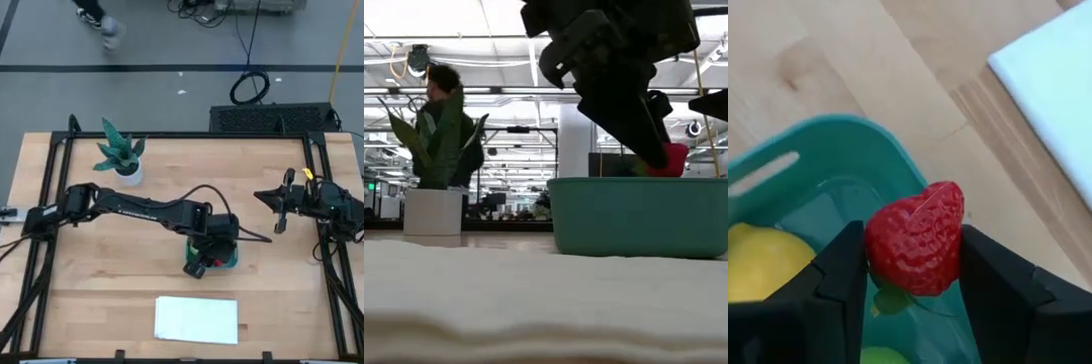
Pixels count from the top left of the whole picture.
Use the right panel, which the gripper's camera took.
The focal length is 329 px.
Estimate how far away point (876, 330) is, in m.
0.167
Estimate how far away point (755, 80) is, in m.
0.186
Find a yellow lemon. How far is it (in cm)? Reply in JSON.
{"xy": [764, 264], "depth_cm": 13.4}
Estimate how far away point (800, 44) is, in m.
0.190
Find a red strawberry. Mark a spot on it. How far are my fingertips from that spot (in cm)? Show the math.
Where the fingertips would meet: pixel (920, 242), depth ≈ 11.0 cm
Red strawberry: pixel (916, 235), depth ≈ 9.3 cm
Ahead = object depth - fingertip depth = 9.3 - 11.0 = -1.7 cm
Right of the fingertips ≈ -0.2 cm
Down from the fingertips ≈ -0.5 cm
Total distance = √(ahead² + right² + down²) = √((-1.7)² + (-0.2)² + (-0.5)²) = 1.8 cm
